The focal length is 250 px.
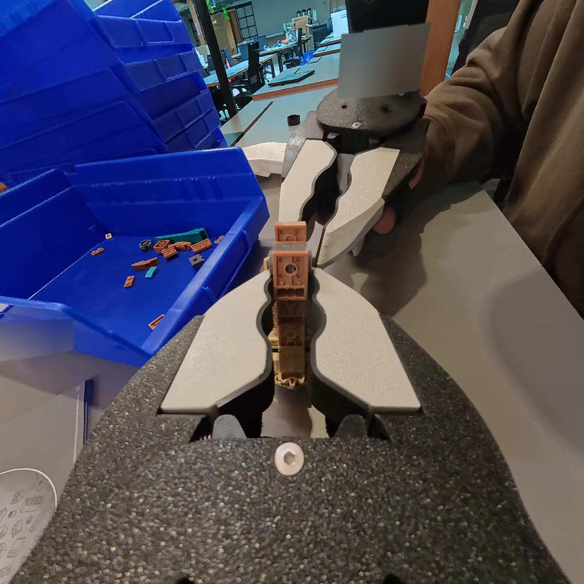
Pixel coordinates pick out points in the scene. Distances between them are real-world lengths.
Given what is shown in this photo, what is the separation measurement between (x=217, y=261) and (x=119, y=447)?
167 millimetres

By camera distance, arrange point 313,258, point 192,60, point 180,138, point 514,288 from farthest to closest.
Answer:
point 192,60 → point 180,138 → point 514,288 → point 313,258

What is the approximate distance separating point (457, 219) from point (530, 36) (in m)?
0.171

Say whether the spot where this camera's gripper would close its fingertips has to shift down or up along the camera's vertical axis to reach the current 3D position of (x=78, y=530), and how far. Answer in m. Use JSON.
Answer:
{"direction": "down", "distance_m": 0.052}

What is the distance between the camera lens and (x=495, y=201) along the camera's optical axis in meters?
0.306

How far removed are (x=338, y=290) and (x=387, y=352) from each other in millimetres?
38

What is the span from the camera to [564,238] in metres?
0.195

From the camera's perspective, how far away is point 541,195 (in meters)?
0.216

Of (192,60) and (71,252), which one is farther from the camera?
(192,60)

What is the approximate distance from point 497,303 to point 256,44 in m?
4.650

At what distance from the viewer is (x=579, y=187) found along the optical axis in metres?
0.184

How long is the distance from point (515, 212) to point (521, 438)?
0.226 metres

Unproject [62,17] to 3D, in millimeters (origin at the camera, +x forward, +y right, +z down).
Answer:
(232, -217, -260)

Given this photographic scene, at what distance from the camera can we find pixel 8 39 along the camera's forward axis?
0.247 m

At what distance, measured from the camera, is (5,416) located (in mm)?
197

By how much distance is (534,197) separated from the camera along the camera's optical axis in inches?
8.83

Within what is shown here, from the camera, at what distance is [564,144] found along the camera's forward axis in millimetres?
193

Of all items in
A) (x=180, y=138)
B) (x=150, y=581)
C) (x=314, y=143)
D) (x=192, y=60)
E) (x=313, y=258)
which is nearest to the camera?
(x=150, y=581)

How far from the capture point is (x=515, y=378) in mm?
155

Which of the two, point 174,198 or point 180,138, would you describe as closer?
point 174,198

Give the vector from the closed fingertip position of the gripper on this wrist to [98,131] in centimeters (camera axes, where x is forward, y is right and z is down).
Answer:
(16.1, -24.0, -18.9)

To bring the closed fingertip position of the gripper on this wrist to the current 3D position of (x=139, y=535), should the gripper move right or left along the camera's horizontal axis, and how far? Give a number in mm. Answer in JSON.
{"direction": "left", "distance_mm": 24}

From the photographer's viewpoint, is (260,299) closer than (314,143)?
Yes

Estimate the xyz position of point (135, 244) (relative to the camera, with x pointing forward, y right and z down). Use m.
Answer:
(0.356, -0.227, -0.069)

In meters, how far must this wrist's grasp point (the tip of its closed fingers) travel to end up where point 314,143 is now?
0.106

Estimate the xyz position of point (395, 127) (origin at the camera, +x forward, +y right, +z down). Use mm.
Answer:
(161, 68, -108)

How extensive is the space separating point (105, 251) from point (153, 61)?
0.251 m
